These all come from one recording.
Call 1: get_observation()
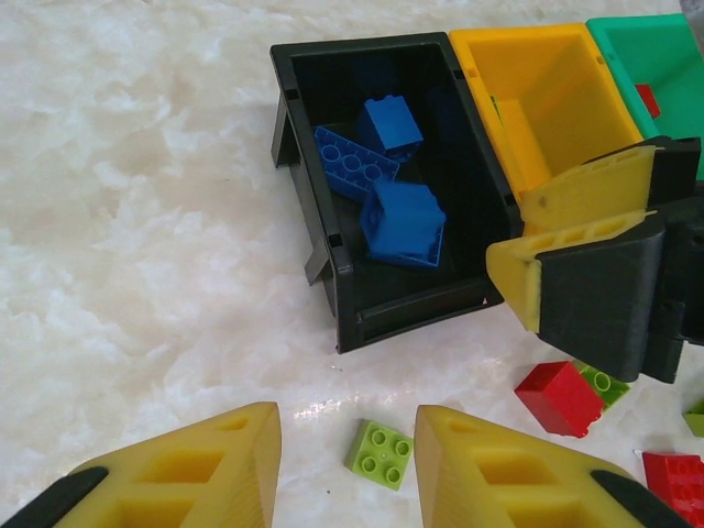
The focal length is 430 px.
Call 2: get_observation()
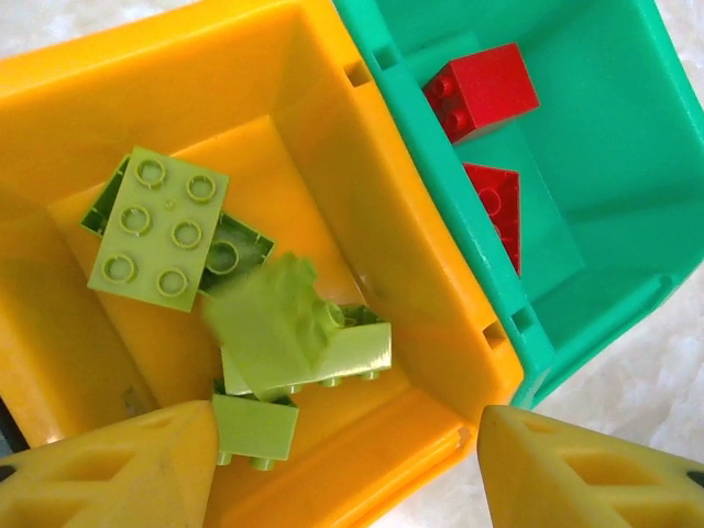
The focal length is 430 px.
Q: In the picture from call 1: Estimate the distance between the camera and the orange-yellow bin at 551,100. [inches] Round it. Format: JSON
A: {"answer_in": 14}
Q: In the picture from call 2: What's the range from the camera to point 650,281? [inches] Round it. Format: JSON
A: {"answer_in": 8}
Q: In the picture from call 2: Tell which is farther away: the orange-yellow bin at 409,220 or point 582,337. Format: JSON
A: {"answer": "point 582,337"}
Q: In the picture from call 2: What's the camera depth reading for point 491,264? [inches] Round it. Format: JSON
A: {"answer_in": 5}
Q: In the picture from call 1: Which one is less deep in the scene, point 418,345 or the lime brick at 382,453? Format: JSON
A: {"answer": "lime brick at 382,453"}
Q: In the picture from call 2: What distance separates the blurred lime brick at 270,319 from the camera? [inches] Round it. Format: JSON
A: {"answer_in": 6}
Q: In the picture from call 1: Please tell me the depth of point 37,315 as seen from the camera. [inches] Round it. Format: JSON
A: {"answer_in": 10}
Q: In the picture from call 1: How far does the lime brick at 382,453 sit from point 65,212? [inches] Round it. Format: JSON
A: {"answer_in": 10}
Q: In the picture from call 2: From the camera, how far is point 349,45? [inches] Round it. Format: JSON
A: {"answer_in": 5}
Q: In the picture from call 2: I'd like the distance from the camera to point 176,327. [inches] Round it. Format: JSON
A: {"answer_in": 7}
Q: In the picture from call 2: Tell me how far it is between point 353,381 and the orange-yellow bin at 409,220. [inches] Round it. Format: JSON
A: {"answer_in": 4}
